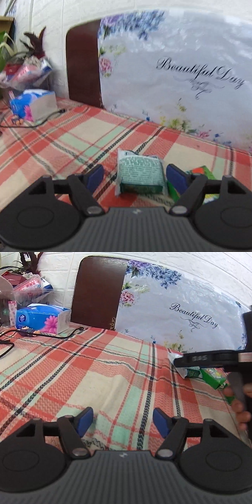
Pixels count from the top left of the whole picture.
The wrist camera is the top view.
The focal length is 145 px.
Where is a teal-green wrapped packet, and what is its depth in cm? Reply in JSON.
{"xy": [140, 174], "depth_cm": 15.6}
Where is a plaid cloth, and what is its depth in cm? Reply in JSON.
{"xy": [55, 147], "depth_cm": 23.3}
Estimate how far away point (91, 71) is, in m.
0.346
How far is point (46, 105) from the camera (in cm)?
33.3
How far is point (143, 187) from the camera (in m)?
0.153
